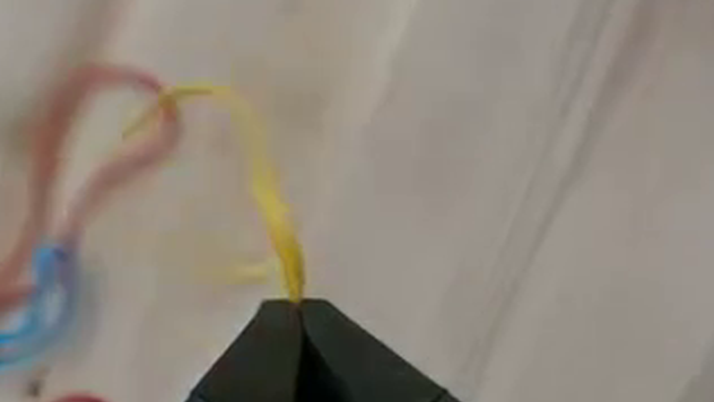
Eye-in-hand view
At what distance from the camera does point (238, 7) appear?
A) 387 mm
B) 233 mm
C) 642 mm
B
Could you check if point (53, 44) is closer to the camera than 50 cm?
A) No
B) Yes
B
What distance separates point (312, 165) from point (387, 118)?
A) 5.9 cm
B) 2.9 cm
B
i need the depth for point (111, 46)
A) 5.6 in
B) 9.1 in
B
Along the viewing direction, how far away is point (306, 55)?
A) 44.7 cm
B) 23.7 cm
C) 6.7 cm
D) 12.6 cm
B
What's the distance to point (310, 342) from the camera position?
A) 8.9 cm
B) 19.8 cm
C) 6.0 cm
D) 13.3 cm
A
